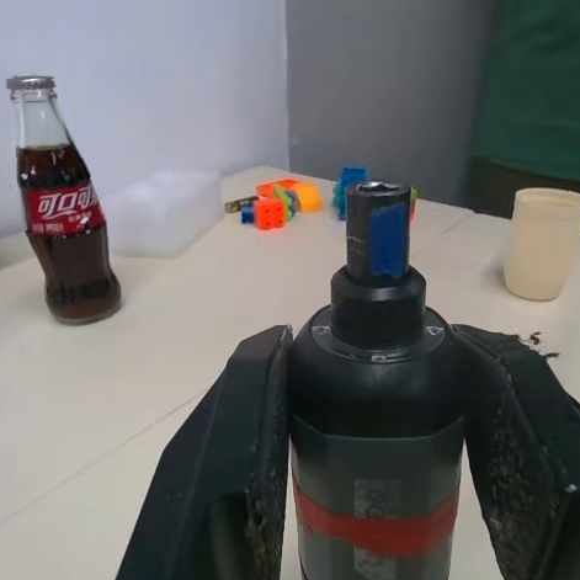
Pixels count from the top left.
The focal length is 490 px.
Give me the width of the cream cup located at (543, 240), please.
59 millimetres
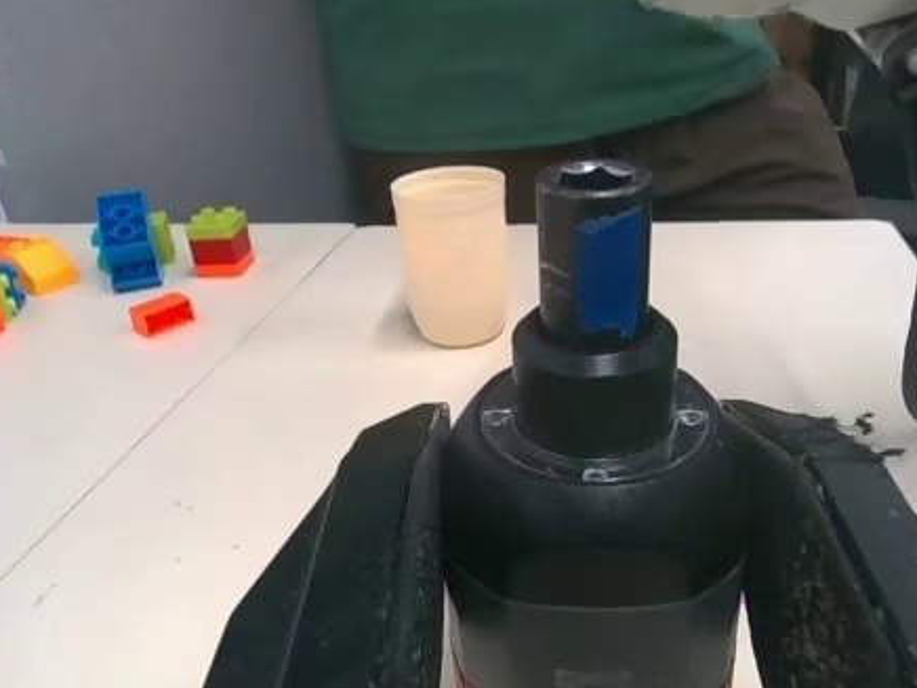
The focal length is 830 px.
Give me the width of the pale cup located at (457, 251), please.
56 millimetres
